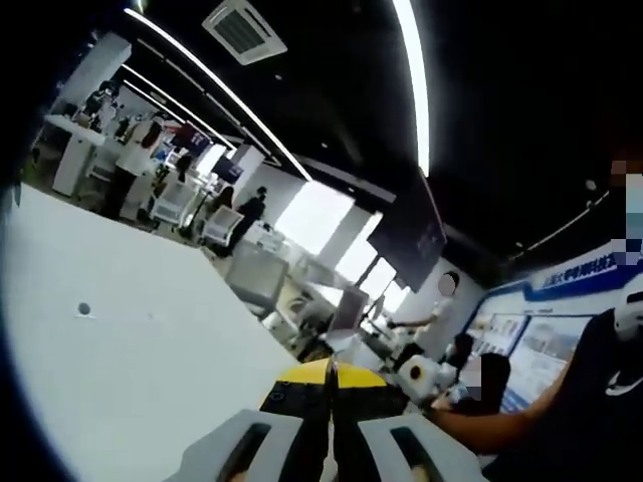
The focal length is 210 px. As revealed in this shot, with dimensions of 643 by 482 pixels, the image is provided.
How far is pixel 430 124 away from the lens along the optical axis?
1.375m

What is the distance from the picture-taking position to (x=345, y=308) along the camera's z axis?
0.889 m

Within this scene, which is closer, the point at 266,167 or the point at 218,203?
the point at 218,203

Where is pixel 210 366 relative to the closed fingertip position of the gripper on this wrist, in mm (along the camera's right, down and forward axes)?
(-309, 214, 307)

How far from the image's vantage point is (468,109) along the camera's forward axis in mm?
1234

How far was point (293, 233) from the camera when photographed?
5512mm

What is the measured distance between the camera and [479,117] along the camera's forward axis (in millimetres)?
1228

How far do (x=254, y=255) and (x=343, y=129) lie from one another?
8.603 feet

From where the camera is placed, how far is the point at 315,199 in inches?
219.18

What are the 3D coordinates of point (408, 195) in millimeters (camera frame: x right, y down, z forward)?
(276, -244, 715)

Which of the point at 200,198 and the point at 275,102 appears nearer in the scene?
the point at 275,102

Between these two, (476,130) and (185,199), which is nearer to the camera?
(476,130)

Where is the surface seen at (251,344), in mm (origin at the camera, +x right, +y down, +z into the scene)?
(-276, 282, 651)

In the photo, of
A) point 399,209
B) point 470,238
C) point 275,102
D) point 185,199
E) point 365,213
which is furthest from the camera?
point 365,213

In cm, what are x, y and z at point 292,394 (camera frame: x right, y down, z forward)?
(-1.7, 5.5, 7.6)

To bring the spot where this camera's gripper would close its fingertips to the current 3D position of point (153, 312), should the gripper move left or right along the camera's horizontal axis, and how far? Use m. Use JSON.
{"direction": "left", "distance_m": 0.492}

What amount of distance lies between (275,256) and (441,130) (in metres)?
2.099

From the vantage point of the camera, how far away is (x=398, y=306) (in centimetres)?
429.9

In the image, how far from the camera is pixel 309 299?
2330 mm

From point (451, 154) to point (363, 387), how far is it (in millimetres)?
2692

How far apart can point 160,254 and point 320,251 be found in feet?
14.854

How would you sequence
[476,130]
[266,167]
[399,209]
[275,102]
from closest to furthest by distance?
[399,209] < [476,130] < [275,102] < [266,167]

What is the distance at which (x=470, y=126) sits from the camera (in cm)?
140.1

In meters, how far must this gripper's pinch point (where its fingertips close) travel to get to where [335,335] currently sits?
0.806

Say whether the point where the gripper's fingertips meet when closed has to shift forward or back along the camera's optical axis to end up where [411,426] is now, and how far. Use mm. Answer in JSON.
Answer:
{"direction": "back", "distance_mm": 74}

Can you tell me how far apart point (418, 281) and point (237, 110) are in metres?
5.292

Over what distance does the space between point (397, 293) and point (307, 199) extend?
3400 mm
